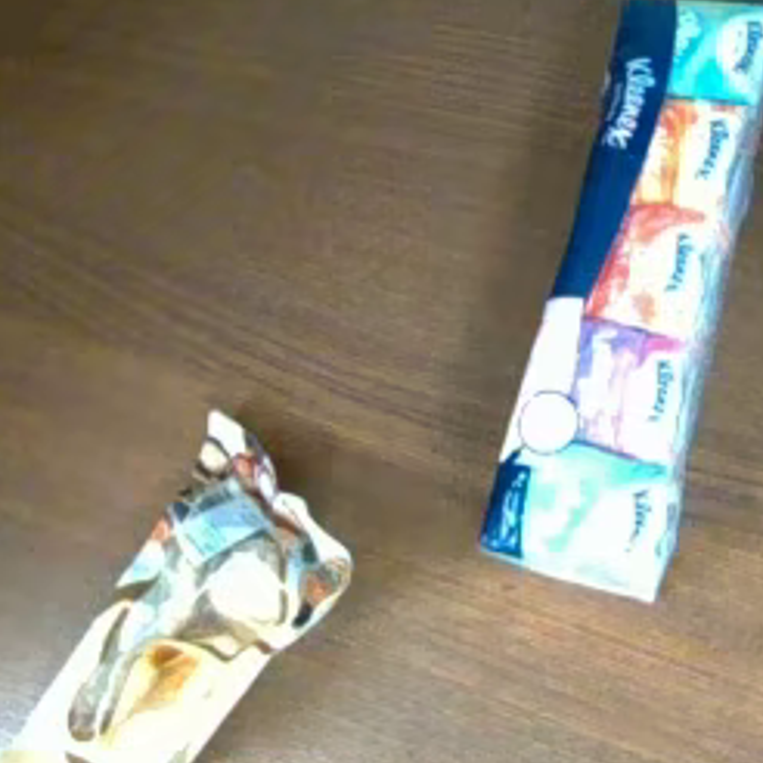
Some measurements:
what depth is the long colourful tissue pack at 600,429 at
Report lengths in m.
0.415 metres
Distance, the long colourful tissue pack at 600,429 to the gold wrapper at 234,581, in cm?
17.4 centimetres
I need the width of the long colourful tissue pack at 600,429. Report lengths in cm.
7.0 centimetres
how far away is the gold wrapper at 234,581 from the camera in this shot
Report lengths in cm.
44.4 centimetres
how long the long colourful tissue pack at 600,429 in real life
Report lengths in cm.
26.5 centimetres
